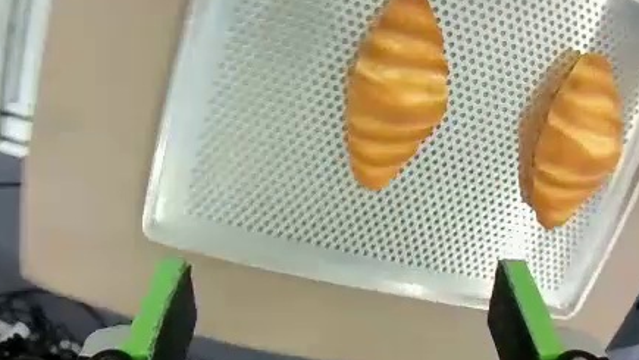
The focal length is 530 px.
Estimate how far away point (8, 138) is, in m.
0.514
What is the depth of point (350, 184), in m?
0.412
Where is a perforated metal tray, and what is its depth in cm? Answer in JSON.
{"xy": [251, 185], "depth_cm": 40.4}
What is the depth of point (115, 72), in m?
0.373
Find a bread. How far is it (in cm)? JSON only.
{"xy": [395, 94], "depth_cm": 34.6}
